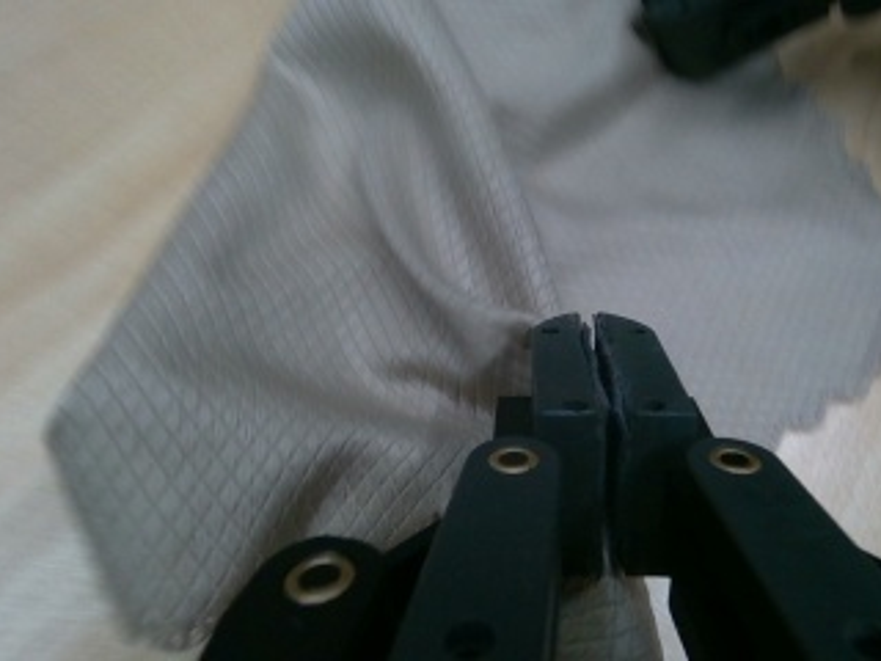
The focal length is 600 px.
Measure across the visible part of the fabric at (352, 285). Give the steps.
Physical span ≈ 18.6 cm
Edges: (78, 381), (827, 121)
Span in pixels = √((827 − 78)² + (381 − 121)²) = 793 px
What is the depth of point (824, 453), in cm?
12.6
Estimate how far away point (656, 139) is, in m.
0.155
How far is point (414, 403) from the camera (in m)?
0.105
